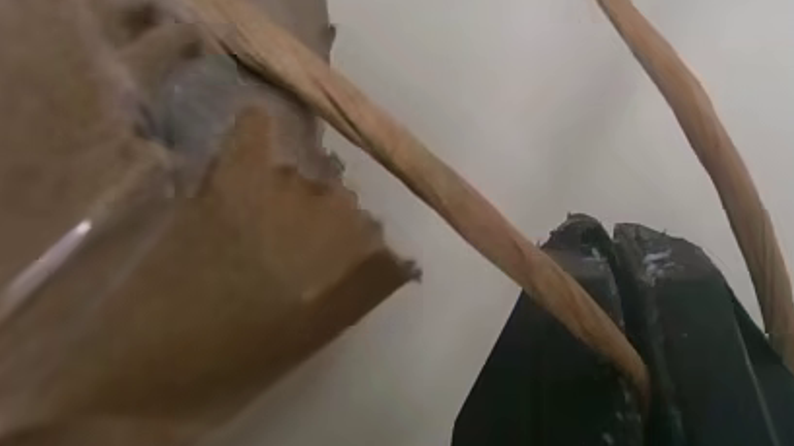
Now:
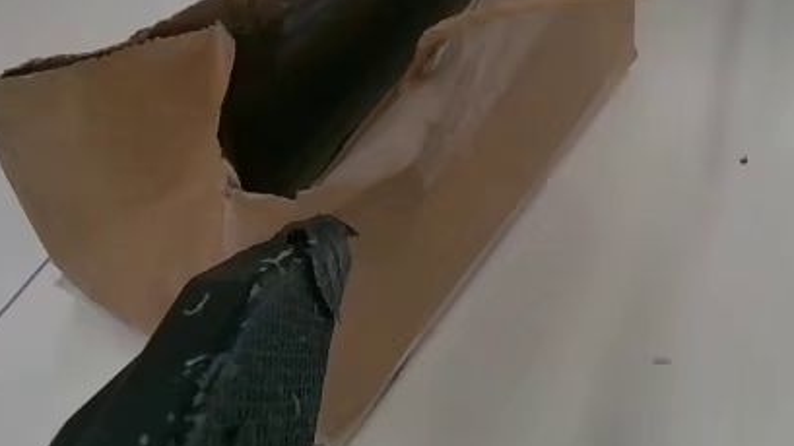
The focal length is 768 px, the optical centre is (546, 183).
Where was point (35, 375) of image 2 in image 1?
out of view
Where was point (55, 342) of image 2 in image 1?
out of view
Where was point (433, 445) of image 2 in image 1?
out of view
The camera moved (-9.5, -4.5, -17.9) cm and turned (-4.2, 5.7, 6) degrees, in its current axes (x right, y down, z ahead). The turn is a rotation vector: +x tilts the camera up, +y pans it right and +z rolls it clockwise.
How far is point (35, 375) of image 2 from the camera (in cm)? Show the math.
In image 1: out of view, so can't triangulate
Depth by eye ≈ 24.6 cm
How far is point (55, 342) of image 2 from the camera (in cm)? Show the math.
In image 1: out of view, so can't triangulate
Depth by eye ≈ 25.3 cm
